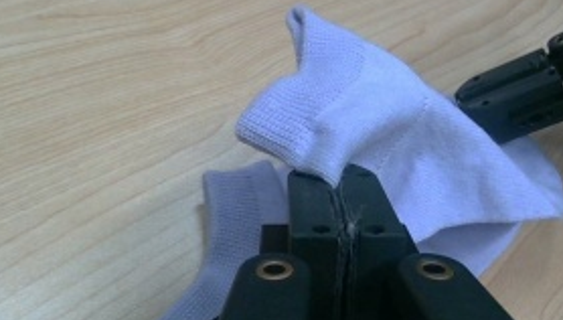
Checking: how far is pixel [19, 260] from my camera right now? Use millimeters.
About 135 mm.

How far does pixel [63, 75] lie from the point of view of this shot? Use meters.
About 0.187 m.

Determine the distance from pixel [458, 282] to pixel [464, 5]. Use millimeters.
About 293 mm.

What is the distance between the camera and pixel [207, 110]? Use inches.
About 7.6 in.

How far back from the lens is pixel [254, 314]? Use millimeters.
About 60 mm.

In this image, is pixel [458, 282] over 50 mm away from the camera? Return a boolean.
True

